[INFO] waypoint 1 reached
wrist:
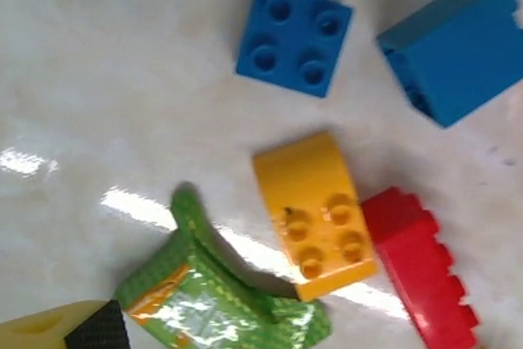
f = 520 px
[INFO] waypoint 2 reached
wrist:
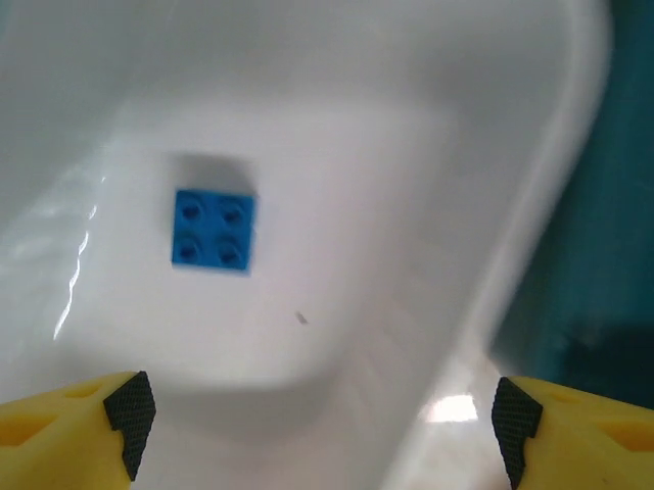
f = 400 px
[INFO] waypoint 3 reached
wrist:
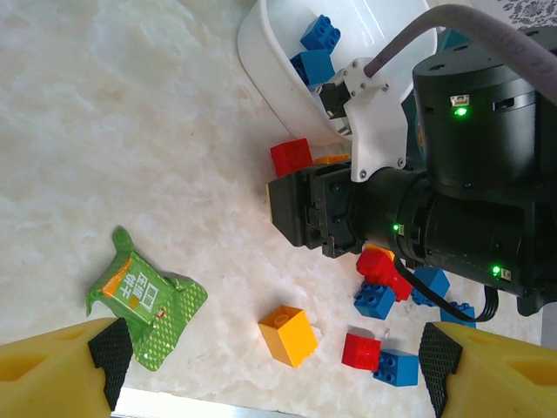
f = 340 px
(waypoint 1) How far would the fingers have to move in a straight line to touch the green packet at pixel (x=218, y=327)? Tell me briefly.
Close to 0.110 m.
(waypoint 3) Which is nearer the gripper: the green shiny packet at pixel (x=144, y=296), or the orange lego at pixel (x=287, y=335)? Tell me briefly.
The green shiny packet is nearer.
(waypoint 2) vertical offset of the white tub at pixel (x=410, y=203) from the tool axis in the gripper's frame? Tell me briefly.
Jog 0.010 m up.
